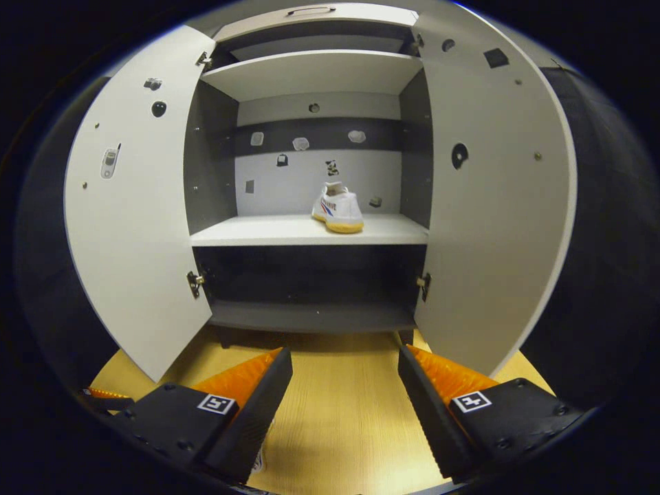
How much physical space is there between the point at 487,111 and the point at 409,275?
41.6 centimetres

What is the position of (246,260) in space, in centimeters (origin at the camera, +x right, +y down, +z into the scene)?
(-27.9, 4.9, 69.2)

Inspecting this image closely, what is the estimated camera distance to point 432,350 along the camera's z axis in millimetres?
314

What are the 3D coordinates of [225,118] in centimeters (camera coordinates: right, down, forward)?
(-29.6, -40.6, 45.5)

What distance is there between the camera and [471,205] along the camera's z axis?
22.4cm

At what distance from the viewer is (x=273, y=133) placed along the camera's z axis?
0.542 metres

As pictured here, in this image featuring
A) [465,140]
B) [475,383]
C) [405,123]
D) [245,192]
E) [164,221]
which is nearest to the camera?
[475,383]

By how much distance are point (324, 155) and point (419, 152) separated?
0.265 meters

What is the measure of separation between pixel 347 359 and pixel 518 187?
506mm

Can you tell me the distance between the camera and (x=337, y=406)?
12.63 inches

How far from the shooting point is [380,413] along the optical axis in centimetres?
29.5

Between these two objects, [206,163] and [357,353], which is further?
[357,353]

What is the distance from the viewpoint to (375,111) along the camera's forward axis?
0.509 m

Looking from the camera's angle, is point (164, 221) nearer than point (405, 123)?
Yes

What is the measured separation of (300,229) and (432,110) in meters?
0.356

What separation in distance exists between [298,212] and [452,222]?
447mm

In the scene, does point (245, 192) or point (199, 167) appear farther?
point (245, 192)

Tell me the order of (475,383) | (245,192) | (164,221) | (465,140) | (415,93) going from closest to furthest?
(475,383) < (465,140) < (164,221) < (415,93) < (245,192)

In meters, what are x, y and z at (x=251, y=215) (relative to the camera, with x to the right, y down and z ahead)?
(-0.239, -0.111, 0.634)

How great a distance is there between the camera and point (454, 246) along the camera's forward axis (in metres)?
0.275

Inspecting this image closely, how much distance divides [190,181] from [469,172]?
0.492 metres

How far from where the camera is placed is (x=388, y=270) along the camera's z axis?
667 mm

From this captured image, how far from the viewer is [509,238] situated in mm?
160
